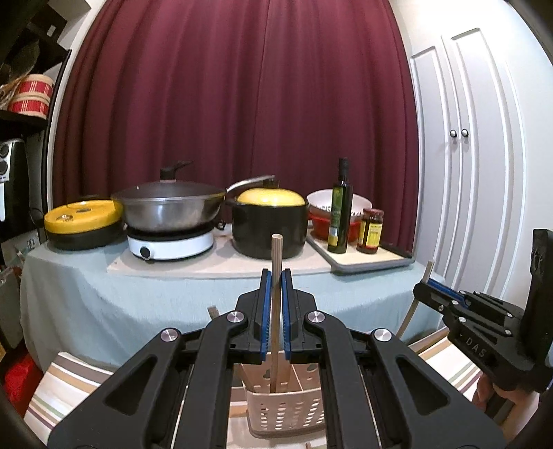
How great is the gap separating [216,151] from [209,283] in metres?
0.601

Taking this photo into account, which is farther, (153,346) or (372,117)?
(372,117)

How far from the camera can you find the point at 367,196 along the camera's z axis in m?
0.983

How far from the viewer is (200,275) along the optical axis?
46.1 centimetres

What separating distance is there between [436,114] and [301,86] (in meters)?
0.710

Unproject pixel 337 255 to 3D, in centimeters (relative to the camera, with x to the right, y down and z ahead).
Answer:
(16.8, 9.0, 57.4)

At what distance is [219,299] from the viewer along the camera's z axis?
41.8 centimetres

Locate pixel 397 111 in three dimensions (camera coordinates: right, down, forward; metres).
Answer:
(0.551, -0.515, 0.764)

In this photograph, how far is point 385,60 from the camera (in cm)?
73.2

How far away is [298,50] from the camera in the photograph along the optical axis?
28.77 inches

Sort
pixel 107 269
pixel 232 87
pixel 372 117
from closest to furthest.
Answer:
pixel 107 269 → pixel 232 87 → pixel 372 117

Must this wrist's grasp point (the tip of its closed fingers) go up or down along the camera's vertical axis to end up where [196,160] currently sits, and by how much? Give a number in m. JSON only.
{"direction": "up", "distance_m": 0.298}

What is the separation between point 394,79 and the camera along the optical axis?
73.2 centimetres

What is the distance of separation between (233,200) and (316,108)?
2.019 ft

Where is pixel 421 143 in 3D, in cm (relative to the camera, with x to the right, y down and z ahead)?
(78.3, -43.3, 90.2)

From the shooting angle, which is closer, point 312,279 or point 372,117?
point 312,279

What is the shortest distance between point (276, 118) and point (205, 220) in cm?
55.5

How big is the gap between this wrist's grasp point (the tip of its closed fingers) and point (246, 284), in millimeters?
357

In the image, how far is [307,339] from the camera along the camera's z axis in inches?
2.73

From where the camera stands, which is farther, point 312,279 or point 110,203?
point 110,203

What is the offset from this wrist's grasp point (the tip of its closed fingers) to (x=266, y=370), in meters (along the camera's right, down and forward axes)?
(-0.013, 0.146, 0.087)

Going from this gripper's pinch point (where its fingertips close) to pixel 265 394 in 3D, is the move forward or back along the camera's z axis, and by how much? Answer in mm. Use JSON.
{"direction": "forward", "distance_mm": 28}

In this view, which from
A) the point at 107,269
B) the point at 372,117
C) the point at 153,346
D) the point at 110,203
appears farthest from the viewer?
the point at 372,117

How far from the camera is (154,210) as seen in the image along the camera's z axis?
0.414 meters

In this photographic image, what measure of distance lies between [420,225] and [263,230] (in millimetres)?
906

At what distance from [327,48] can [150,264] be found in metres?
1.174

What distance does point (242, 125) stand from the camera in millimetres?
846
